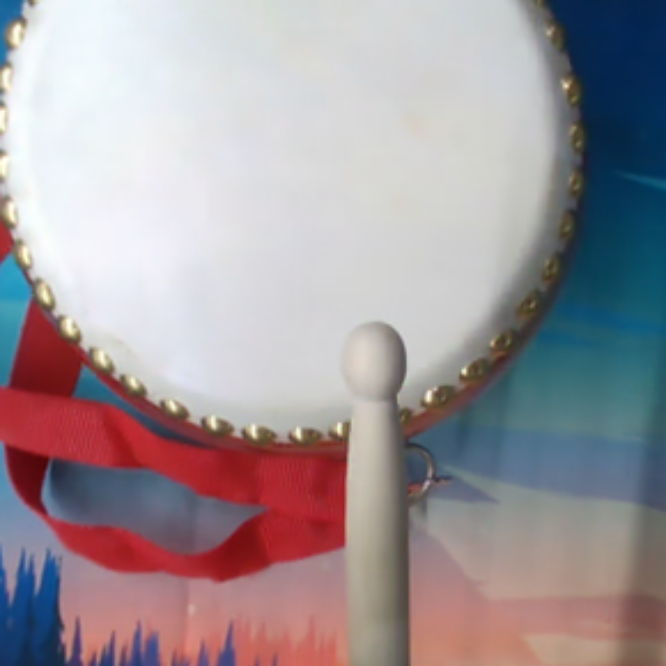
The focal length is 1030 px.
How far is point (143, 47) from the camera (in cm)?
28.4
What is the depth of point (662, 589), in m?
0.415
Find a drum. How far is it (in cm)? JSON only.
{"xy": [285, 164], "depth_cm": 28.6}
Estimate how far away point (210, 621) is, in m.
0.410
